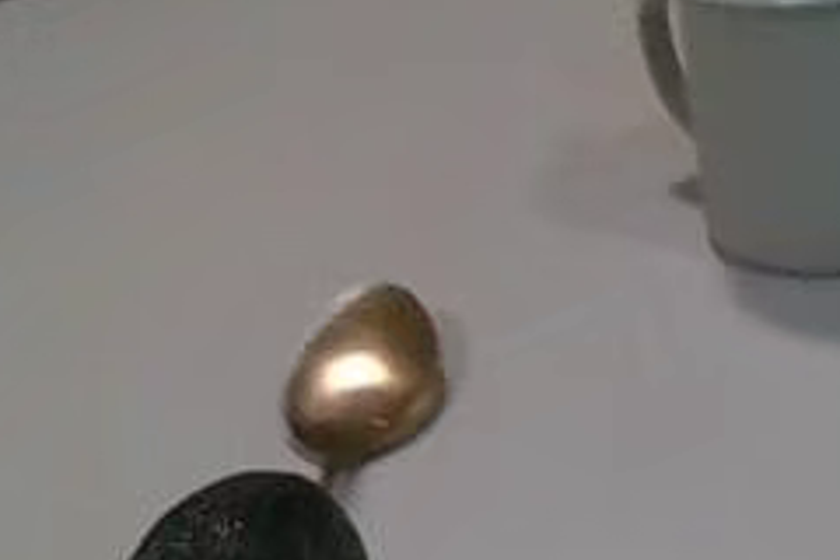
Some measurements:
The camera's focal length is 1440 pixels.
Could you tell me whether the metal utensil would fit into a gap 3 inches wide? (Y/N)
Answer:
Y
